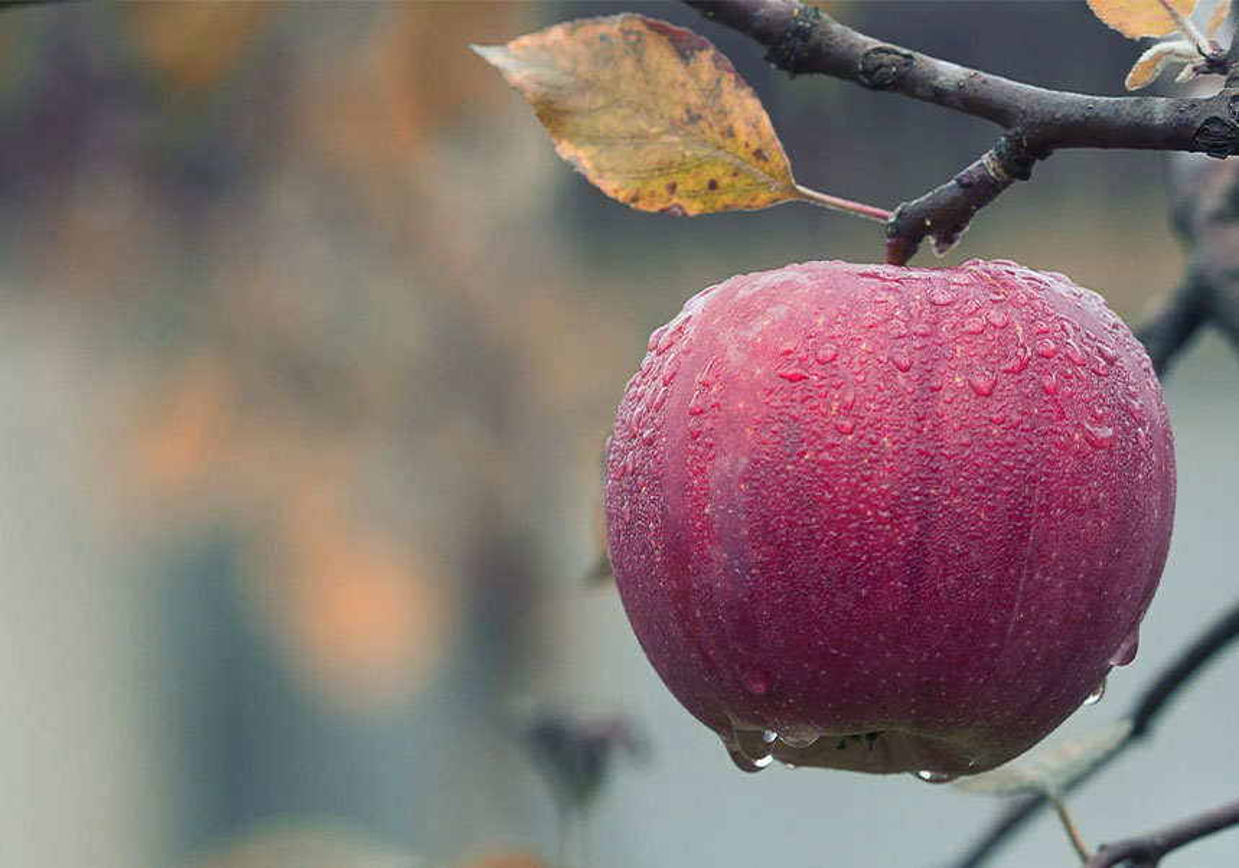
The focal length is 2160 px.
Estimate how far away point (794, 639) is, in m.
0.286
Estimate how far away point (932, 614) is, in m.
0.284
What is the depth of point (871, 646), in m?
0.286
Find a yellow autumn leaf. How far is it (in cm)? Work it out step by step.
Location: (649, 116)
Edges: (473, 46), (817, 199)
Apparent span = √((817 − 473)² + (199 − 46)²) = 376 px
Real span ≈ 5.2 cm
Distance from the camera = focal length × real span / apparent span = 2160 × 5.2 / 376 = 29.9 cm
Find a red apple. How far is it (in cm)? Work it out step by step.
Location: (892, 512)
Edges: (610, 555), (1173, 465)
Apparent span = √((1173 − 610)² + (555 − 465)²) = 570 px
Real span ≈ 7.6 cm
Distance from the camera = focal length × real span / apparent span = 2160 × 7.6 / 570 = 28.8 cm
